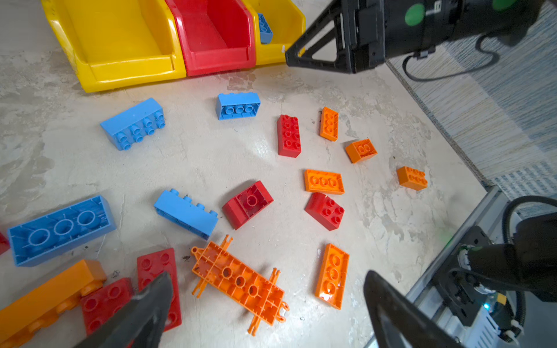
To aim the arm at the orange brick located at (x=329, y=291), jog it 7.5 cm right and 14.7 cm down.
The forward distance from the fingertips along the approach axis to the blue brick located at (x=49, y=236) is 6.1 cm.
The lateral offset of the blue brick located at (x=49, y=236) from the gripper fingertips is 18.7 cm left.
